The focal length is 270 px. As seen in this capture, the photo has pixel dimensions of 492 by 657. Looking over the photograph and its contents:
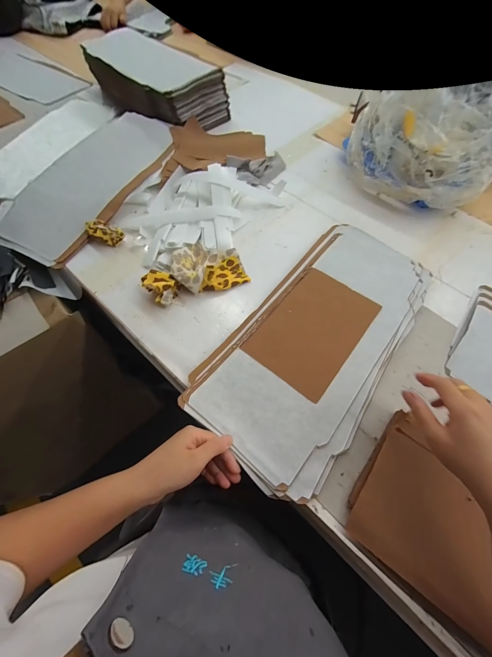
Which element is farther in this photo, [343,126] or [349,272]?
[343,126]

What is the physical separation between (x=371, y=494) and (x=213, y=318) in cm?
31.8

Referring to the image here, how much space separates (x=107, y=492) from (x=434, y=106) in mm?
788

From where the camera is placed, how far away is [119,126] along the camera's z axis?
24.78 inches

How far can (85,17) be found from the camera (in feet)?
3.298

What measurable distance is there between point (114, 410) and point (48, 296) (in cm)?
33.2

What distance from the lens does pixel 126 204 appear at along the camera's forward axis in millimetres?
542

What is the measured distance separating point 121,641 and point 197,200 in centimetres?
59.4

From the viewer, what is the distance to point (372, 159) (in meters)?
0.560

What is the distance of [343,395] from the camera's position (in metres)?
0.374

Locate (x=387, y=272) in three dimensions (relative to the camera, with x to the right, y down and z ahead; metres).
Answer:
(0.250, -0.098, 0.474)

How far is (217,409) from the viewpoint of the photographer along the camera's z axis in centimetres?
35.6

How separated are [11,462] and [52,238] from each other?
1.631 ft

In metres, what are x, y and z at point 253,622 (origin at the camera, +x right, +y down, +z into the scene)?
(0.005, 0.199, 0.182)

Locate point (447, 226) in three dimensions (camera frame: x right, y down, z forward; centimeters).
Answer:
(41.8, -21.1, 55.6)

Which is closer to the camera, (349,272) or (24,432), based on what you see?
(349,272)

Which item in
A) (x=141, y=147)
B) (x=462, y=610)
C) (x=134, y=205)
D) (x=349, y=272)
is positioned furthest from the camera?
(x=141, y=147)

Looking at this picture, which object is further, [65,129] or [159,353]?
[65,129]

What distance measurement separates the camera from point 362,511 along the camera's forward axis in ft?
1.002

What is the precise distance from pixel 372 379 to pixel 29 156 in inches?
34.07

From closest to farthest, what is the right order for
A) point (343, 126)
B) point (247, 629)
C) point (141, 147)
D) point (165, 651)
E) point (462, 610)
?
1. point (165, 651)
2. point (247, 629)
3. point (462, 610)
4. point (141, 147)
5. point (343, 126)

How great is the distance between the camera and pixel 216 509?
38.6 centimetres

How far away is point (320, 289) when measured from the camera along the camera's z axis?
1.508 feet
